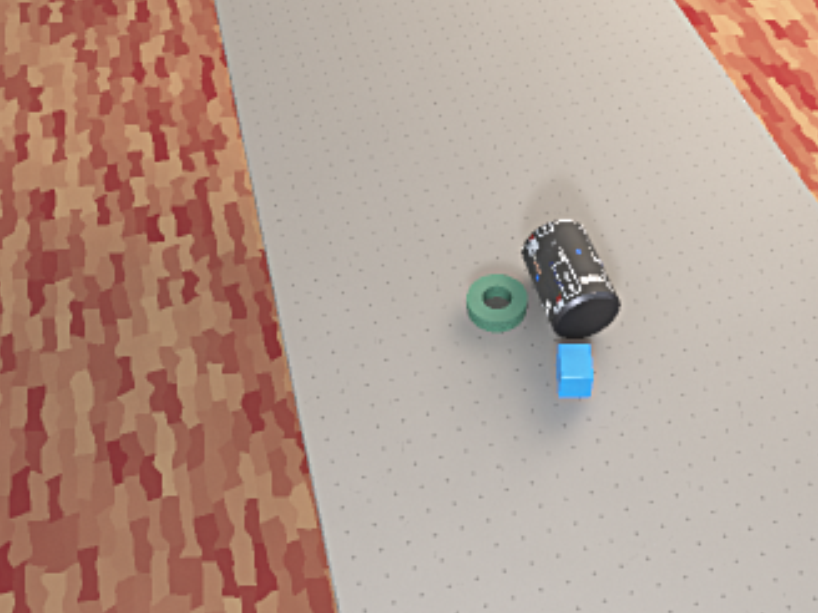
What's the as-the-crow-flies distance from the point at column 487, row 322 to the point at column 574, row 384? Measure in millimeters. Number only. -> 121
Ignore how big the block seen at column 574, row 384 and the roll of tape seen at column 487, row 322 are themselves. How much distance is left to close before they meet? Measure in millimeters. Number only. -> 63
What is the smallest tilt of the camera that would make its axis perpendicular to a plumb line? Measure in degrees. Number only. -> 51
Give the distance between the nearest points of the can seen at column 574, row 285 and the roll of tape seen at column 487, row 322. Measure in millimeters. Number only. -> 10
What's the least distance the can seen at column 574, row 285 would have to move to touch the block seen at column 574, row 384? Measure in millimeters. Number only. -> 22
